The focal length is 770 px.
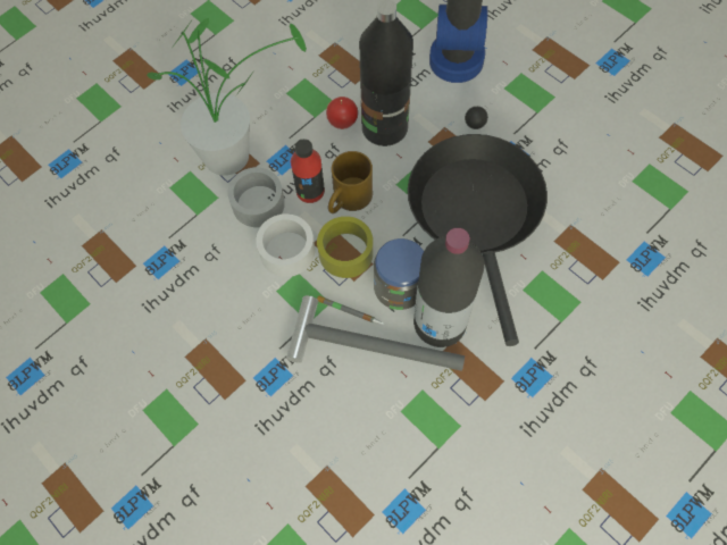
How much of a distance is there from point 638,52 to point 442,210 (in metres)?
0.521

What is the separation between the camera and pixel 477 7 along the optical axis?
135.1 centimetres

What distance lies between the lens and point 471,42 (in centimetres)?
140.3

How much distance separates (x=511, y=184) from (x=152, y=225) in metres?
0.652

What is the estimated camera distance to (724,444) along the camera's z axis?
1.204 metres

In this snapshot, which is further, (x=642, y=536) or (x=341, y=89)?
(x=341, y=89)

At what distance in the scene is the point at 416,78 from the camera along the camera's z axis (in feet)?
4.921

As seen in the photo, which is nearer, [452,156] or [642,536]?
[642,536]

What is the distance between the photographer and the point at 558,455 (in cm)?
119.9

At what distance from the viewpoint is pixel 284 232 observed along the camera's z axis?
1.364 metres

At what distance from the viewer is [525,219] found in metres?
1.364

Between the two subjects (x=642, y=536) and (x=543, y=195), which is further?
(x=543, y=195)

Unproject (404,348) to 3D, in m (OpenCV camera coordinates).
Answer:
(0.067, 0.122, 1.248)

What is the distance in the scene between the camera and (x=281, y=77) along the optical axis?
1508 mm

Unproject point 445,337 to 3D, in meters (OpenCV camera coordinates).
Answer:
(0.131, 0.104, 1.231)

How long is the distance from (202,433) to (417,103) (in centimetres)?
72.9

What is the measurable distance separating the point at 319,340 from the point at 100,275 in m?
0.413
